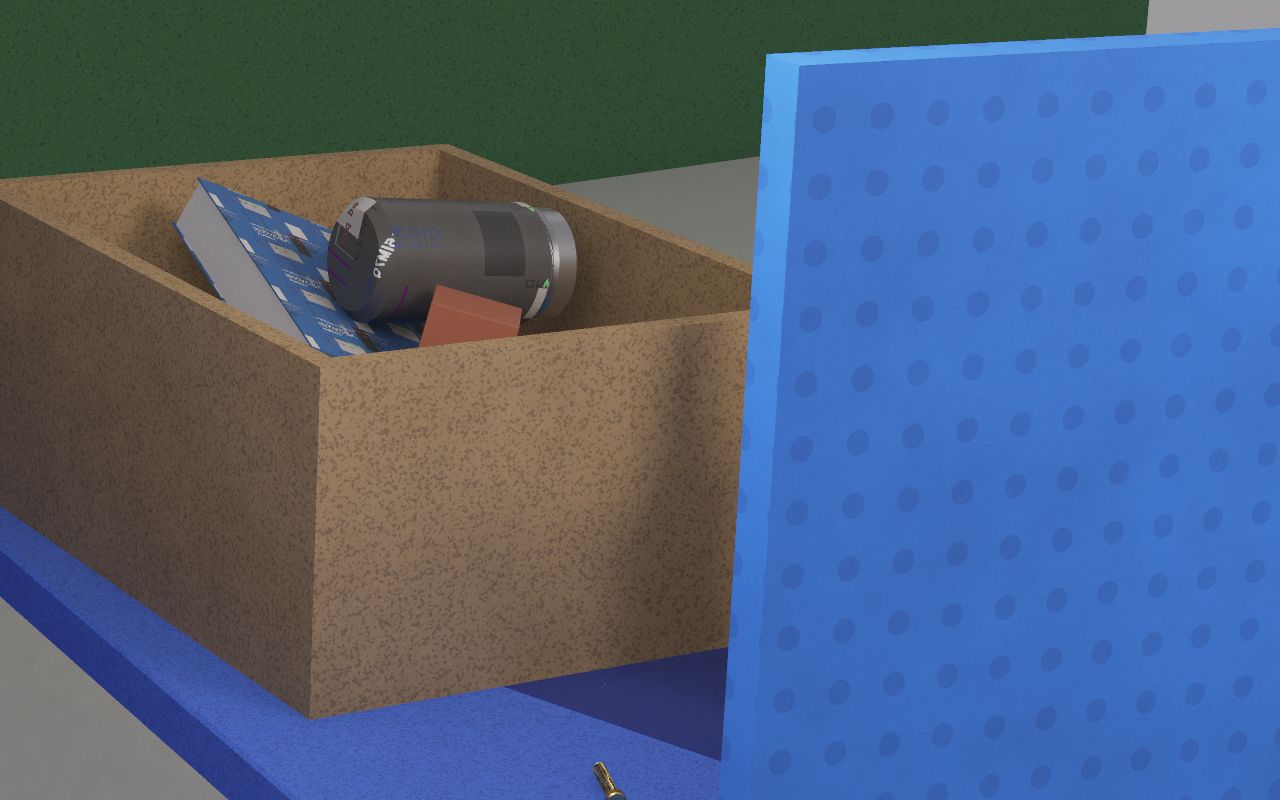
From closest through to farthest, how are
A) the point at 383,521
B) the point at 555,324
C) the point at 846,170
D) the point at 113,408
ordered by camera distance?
the point at 846,170, the point at 383,521, the point at 113,408, the point at 555,324

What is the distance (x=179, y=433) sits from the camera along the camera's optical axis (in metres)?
1.754

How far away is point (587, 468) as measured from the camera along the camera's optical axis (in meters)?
1.721

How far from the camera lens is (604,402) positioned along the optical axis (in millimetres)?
1716

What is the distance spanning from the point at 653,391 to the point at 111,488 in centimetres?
29.5

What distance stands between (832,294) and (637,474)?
56.9cm

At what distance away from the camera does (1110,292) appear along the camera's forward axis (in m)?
1.235

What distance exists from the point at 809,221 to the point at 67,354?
0.775 metres

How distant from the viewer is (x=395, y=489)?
166.3 cm

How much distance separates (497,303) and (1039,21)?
535.6 cm

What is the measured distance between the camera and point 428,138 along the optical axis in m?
6.097

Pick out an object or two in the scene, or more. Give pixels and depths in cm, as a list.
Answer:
- jar (449, 251): 185.8 cm

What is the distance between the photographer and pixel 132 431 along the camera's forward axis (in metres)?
1.799

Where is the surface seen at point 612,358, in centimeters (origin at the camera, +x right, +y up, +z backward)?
(-1.3, 2.0, -171.2)

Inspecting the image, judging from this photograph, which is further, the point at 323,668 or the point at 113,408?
the point at 113,408

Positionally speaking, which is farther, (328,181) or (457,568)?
(328,181)

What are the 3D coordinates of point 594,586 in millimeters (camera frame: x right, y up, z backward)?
(-22, -90, -1741)

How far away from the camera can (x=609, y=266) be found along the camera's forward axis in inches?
76.65
